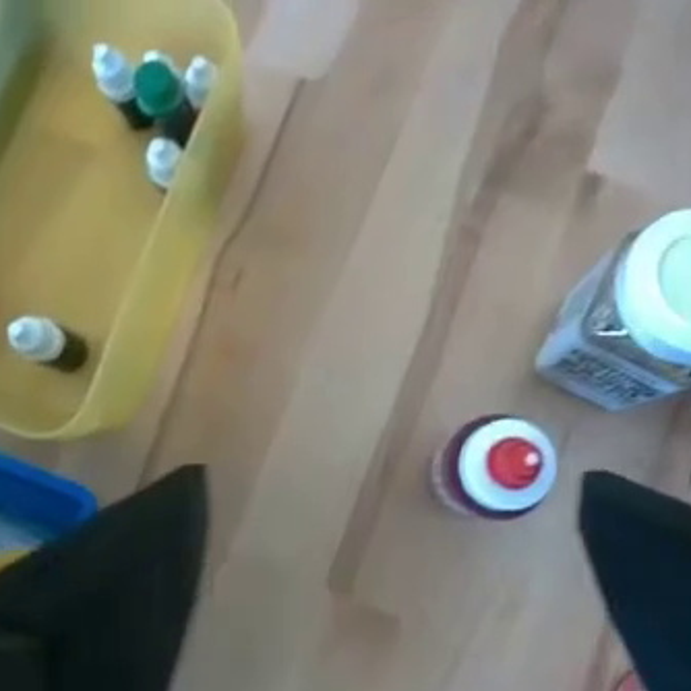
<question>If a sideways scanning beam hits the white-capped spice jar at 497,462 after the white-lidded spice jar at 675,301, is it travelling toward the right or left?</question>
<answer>Left</answer>
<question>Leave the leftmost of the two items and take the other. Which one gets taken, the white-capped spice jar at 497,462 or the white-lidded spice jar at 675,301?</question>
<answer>The white-lidded spice jar</answer>
